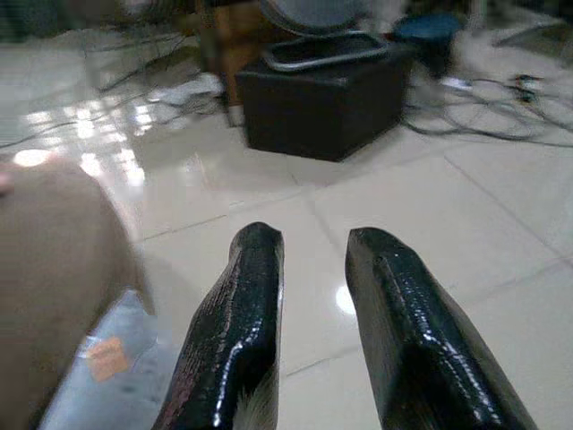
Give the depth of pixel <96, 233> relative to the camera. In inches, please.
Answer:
I'd estimate 25.9 in.
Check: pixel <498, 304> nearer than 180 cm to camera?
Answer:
yes
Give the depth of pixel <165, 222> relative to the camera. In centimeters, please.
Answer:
Pixel <165, 222> sits about 109.6 cm away.
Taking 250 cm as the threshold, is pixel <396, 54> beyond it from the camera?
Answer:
no
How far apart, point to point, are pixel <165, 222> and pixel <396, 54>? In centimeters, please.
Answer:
Approximately 88.5 cm.
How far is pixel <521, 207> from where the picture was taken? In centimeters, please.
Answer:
Depth: 105.3 cm.
